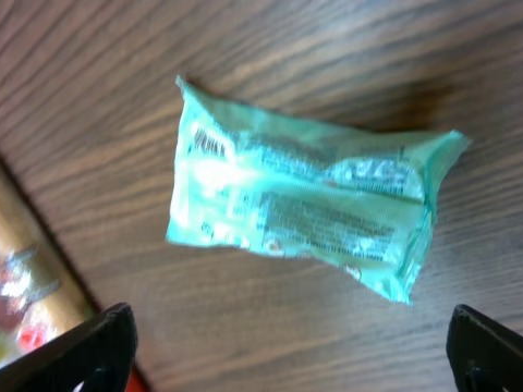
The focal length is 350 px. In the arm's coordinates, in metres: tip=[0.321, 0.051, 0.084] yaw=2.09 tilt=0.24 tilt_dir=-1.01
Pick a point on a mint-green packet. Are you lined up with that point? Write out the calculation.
Mint-green packet: pixel (299, 188)
Where the gripper would land: (326, 214)
Error right in the image ≈ -0.014 m
Error up in the image ≈ 0.008 m
Image right, in the arm's axes = (cos(yaw), sin(yaw)) = (cos(2.09), sin(2.09)) = (-0.496, 0.868)
Image up, in the arm's axes = (-sin(yaw), cos(yaw)) = (-0.868, -0.496)
Move = error right × image right + error up × image up = -0.014 × (-0.496, 0.868) + 0.008 × (-0.868, -0.496) = (0.000, -0.016) m
Target = tip + move = (0.321, 0.051) + (0.000, -0.016) = (0.321, 0.035) m
Distance to move = √(0.000² + (-0.016)²) = 0.016 m
Lined up (within 0.02 m)? 0.016 < 0.02, so yes
